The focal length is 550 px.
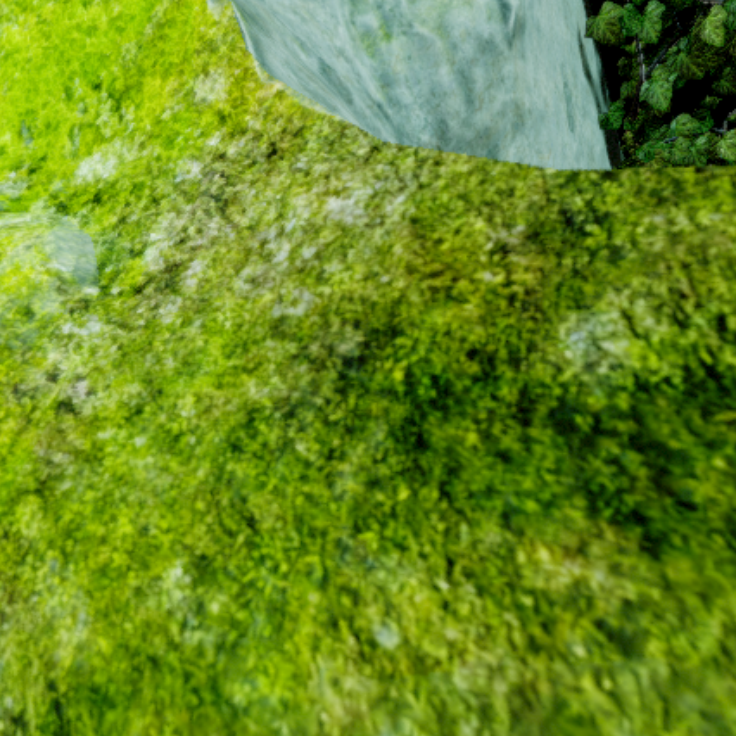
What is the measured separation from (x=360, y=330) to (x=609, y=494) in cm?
32

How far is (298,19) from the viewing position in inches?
65.7

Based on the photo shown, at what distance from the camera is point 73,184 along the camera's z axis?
1.24 metres

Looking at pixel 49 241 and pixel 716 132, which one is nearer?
pixel 49 241

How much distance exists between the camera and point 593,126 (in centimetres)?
312

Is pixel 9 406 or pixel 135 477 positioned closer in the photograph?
pixel 135 477

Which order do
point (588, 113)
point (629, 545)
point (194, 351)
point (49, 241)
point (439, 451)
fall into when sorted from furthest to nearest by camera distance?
1. point (588, 113)
2. point (49, 241)
3. point (194, 351)
4. point (439, 451)
5. point (629, 545)

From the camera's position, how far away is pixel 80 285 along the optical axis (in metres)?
0.95

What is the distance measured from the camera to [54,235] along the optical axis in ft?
3.33

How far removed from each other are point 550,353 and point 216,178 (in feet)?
2.31

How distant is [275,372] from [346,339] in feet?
0.32

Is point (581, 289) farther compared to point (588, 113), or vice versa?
point (588, 113)

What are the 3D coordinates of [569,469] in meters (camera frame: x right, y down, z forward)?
(0.18, 0.10, 0.53)

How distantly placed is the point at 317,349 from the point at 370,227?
0.68ft

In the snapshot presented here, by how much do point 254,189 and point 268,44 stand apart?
51 centimetres

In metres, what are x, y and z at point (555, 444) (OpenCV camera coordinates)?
(0.17, 0.08, 0.54)

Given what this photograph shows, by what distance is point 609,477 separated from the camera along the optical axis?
52 cm

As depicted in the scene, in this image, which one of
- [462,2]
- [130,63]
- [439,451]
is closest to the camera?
[439,451]

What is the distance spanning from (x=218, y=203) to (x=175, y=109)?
0.37m

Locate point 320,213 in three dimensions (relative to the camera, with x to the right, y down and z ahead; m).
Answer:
(-0.08, -0.23, 0.84)

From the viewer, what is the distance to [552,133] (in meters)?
2.48

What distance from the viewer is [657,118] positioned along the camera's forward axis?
324cm

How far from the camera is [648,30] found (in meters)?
2.89
